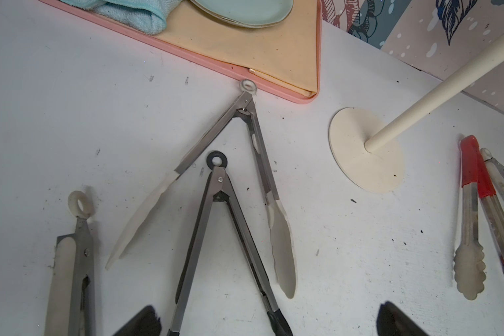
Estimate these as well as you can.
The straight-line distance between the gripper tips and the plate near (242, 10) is 38.8 centimetres.
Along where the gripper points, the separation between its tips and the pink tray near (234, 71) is 27.1 centimetres.
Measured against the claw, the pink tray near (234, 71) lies left.
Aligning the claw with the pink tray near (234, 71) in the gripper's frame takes 4.1 centimetres to the left and 8.5 centimetres up.
